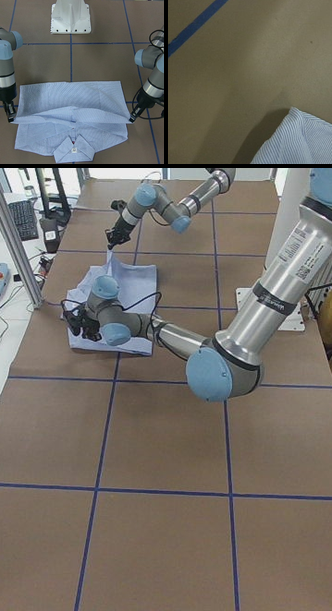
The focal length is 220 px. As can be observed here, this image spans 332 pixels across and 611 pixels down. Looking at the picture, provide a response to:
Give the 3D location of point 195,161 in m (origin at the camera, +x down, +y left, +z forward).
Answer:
(0.079, 0.054, 0.228)

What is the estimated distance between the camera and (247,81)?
0.26 m

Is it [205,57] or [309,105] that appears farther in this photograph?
[309,105]

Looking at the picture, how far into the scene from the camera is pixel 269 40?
0.904 feet

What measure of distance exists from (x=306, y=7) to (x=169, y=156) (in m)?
0.25

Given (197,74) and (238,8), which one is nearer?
(197,74)

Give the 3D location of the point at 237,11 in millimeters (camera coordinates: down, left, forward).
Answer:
(-85, 15, 264)

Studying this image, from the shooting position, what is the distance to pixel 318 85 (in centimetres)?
29.5

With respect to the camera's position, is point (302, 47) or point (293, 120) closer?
point (293, 120)

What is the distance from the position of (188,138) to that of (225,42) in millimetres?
109

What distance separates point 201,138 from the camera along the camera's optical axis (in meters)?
0.23

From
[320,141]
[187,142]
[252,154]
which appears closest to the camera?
[187,142]

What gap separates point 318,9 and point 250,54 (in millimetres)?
133

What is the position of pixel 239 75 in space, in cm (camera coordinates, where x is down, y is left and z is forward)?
(-0.7, 1.2, 25.6)

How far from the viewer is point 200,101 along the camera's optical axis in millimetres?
237

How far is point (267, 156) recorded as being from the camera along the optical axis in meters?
0.23

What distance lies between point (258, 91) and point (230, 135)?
0.06 meters

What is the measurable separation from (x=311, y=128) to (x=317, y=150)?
0.089 ft

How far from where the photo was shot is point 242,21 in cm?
26.5

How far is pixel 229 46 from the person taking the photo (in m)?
0.26

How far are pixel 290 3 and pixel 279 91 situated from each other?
0.12m

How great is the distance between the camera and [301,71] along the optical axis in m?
0.29

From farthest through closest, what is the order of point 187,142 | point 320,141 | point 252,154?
point 320,141
point 252,154
point 187,142
